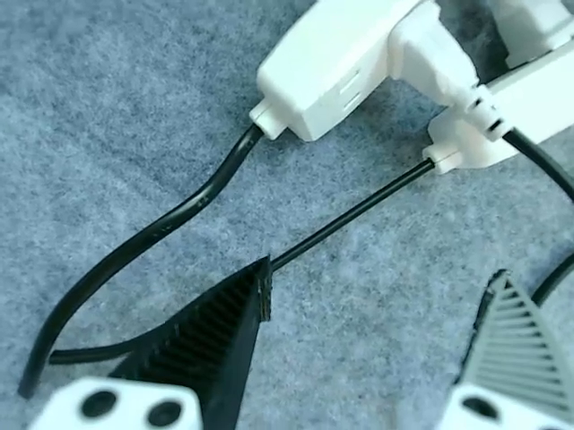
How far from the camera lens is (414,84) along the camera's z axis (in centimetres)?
11.4

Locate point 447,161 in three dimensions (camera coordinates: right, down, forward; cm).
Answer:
(4.9, -1.6, 12.4)

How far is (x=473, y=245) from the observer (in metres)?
0.145

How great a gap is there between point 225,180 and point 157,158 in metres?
0.031

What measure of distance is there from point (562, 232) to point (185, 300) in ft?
0.450

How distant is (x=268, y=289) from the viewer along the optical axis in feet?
0.404

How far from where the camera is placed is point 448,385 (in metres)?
0.151

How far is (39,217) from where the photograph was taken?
131 mm

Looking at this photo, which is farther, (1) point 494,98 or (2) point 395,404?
(2) point 395,404

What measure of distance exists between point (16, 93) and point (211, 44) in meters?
0.062

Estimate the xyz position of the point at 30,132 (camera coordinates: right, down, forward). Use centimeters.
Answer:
(-8.0, -2.6, 12.7)

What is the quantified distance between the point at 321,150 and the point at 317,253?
0.035 m

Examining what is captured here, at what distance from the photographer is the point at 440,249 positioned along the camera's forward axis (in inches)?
5.67

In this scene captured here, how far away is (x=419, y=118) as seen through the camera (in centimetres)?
13.7

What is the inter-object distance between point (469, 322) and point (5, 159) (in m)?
0.166

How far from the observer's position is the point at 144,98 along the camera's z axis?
5.08 inches

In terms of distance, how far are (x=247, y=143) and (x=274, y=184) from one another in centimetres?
2.3

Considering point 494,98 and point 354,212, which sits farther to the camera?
point 354,212

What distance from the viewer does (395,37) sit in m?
0.105

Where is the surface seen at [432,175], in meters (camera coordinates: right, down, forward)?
(0.051, -0.014, 0.141)
